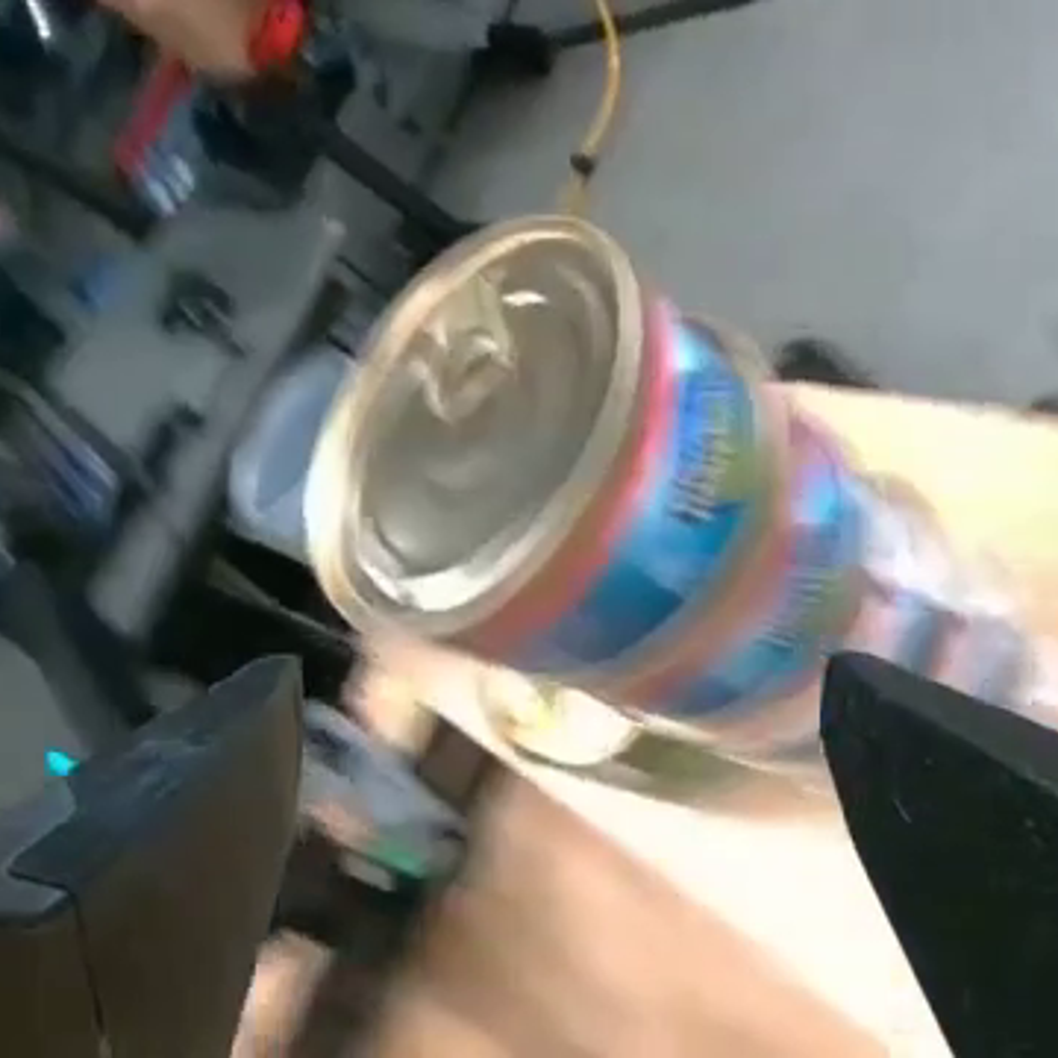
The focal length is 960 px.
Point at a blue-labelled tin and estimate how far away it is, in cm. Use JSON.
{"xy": [697, 498], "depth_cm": 17.4}
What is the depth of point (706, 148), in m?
2.142
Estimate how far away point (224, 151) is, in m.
2.792
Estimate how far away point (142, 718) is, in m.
0.588
